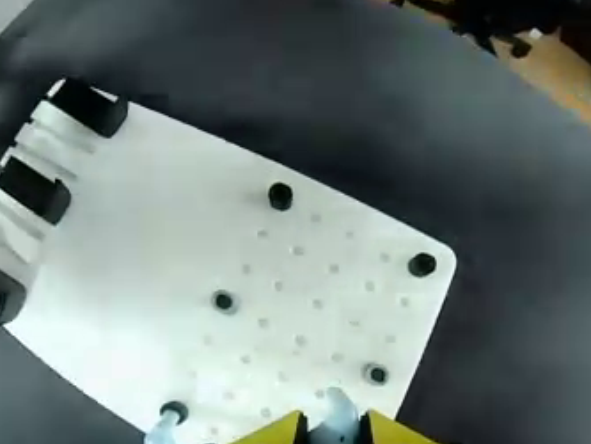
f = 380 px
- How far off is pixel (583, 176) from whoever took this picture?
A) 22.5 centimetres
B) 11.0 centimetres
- A
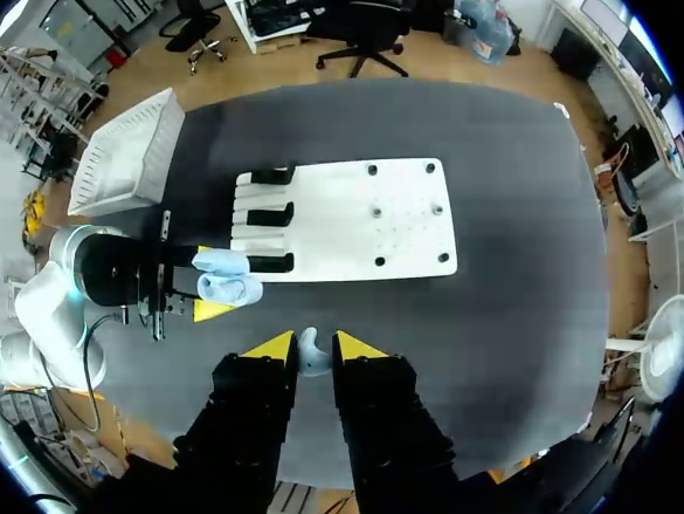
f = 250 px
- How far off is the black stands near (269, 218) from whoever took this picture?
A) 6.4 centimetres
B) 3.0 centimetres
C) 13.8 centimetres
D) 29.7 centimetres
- D
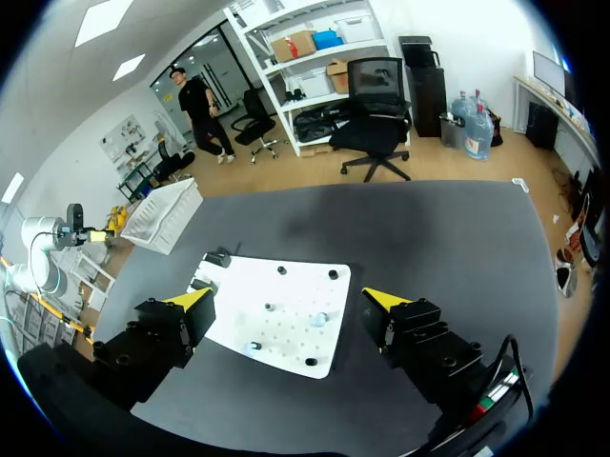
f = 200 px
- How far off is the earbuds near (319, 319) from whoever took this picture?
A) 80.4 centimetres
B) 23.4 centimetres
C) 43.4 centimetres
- B
